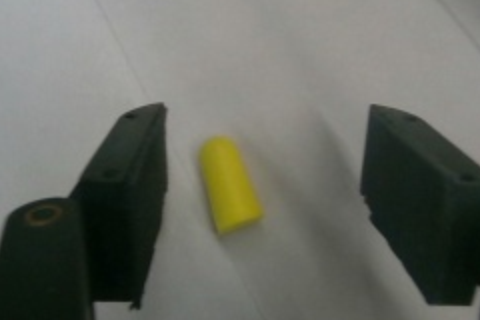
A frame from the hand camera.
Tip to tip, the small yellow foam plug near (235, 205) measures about 2.4 centimetres.
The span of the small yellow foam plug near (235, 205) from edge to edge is 1.0 centimetres.
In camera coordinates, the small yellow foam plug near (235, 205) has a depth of 10.6 centimetres.
